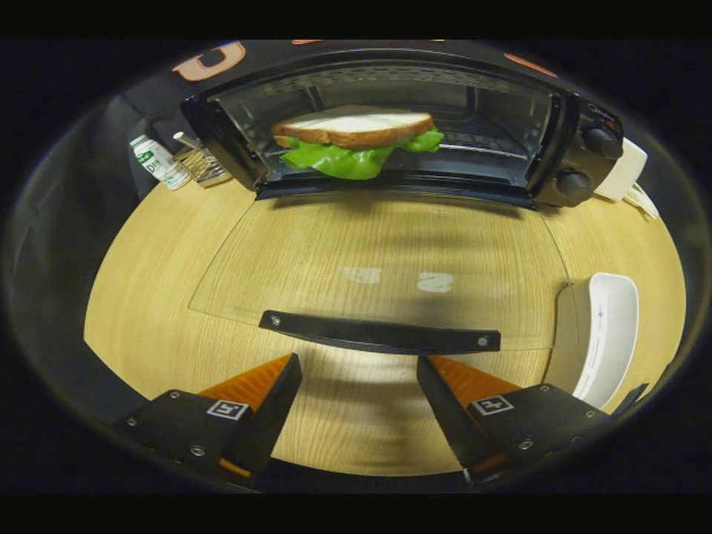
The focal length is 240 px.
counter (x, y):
157,296
